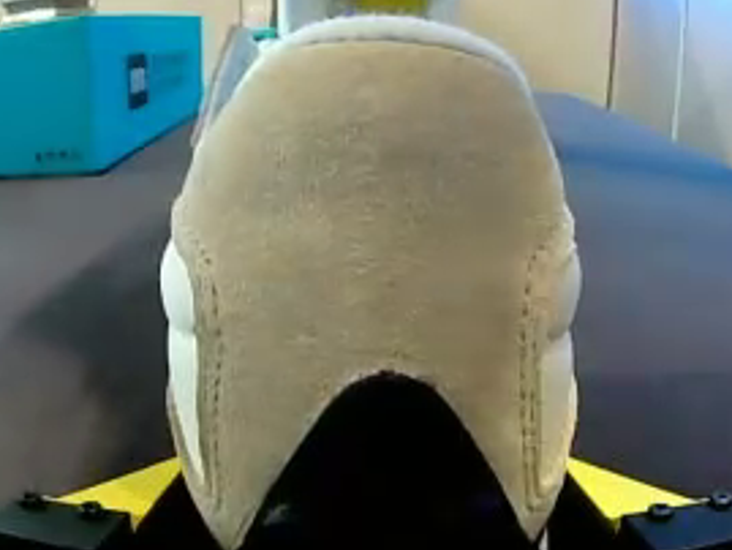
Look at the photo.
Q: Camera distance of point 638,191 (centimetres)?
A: 43.1cm
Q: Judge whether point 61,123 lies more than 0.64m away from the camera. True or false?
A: false
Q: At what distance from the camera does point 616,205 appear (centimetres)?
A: 39.7cm
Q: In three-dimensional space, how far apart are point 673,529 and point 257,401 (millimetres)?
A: 62mm
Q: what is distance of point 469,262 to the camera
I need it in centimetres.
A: 7.8cm
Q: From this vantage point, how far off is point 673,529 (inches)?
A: 2.6in
